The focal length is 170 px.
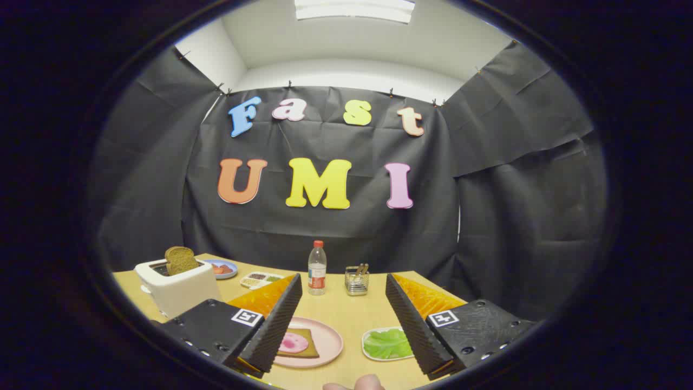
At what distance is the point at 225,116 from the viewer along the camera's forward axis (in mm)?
879

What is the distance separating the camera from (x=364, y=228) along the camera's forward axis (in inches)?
37.54

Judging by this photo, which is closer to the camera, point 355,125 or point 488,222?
point 488,222

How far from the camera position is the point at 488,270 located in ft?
2.081

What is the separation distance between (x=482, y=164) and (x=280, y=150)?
3.964 feet

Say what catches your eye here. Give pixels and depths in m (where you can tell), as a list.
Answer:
- wire holder (357, 280)
- brown bread slice (181, 260)
- white toaster (178, 288)
- small compartment dish (261, 279): 0.545 m
- blue plate (223, 268): 0.528 m
- wooden table (346, 309): 0.419 m

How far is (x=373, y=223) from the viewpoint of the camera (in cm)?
96.5

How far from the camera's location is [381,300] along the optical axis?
478 millimetres

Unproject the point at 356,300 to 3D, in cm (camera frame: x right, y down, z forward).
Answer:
(1.6, 38.7, 48.1)

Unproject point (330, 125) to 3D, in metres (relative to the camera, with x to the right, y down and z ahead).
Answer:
(-0.136, -0.530, 1.029)

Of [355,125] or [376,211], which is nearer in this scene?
[376,211]

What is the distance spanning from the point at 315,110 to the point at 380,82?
26.93 inches

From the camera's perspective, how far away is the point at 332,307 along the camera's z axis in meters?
0.422

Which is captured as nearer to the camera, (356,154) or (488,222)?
(488,222)

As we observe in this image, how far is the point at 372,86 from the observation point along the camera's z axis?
1141 millimetres

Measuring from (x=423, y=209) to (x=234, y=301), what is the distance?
1059 mm

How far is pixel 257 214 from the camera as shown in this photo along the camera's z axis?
2.829 ft

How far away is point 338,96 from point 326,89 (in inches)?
5.34
